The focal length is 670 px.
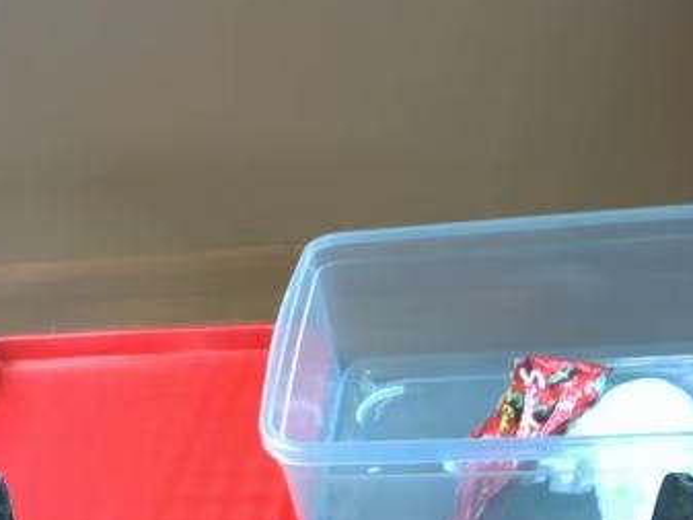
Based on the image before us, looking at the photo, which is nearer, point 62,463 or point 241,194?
point 62,463

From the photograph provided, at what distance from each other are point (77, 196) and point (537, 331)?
1.500 feet

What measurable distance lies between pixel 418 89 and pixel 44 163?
0.36 metres

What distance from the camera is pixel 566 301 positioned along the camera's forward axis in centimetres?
38.9

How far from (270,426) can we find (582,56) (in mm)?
440

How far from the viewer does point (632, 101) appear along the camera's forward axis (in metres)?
0.56

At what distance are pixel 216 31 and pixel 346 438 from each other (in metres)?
0.37

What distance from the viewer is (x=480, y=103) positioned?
0.57 metres

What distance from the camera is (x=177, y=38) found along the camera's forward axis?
0.57m

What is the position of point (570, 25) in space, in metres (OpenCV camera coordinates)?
(0.180, -0.189, 0.538)

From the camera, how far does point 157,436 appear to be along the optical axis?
1.304 feet

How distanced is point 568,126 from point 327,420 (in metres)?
0.35

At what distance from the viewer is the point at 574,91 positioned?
55.9cm

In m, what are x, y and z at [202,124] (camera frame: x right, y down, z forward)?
(-0.130, -0.122, 0.598)

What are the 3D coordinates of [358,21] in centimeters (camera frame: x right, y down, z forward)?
(1.0, -19.7, 55.0)

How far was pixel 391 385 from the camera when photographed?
410 mm

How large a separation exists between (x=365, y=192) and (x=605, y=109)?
217 millimetres

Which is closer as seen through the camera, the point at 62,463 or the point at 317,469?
the point at 317,469

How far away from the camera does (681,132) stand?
1.861ft

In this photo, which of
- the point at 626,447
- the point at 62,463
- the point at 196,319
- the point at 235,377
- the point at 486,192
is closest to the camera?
the point at 626,447

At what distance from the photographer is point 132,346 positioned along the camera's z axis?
48.1cm

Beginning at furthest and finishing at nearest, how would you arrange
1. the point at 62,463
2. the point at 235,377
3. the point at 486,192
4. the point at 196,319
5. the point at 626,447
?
the point at 486,192 → the point at 196,319 → the point at 235,377 → the point at 62,463 → the point at 626,447
